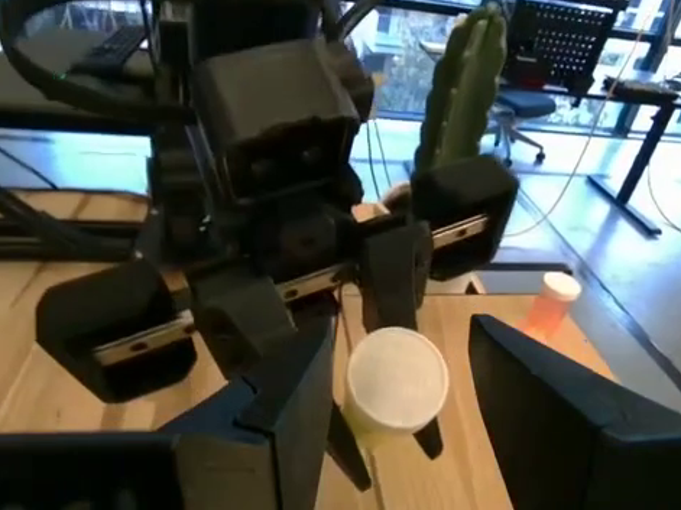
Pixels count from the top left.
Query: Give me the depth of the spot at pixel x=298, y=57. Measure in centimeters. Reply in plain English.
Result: From the viewpoint of this photo, the spot at pixel x=298, y=57 is 16.0cm away.
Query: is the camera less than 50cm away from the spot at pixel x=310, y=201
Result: yes
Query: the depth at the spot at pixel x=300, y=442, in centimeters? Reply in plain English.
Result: From the viewpoint of this photo, the spot at pixel x=300, y=442 is 7.2cm away.
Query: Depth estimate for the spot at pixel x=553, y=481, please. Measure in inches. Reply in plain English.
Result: The spot at pixel x=553, y=481 has a depth from the camera of 2.7in.
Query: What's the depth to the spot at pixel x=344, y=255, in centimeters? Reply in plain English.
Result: The spot at pixel x=344, y=255 sits 20.1cm from the camera.
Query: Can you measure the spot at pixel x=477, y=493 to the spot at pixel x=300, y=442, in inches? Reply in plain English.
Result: The Euclidean distance from the spot at pixel x=477, y=493 to the spot at pixel x=300, y=442 measures 9.0in.
